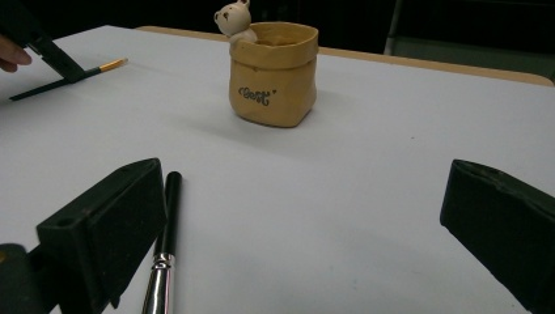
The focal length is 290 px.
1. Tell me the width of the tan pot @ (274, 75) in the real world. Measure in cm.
7.5 centimeters
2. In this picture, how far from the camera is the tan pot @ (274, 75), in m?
0.236 meters
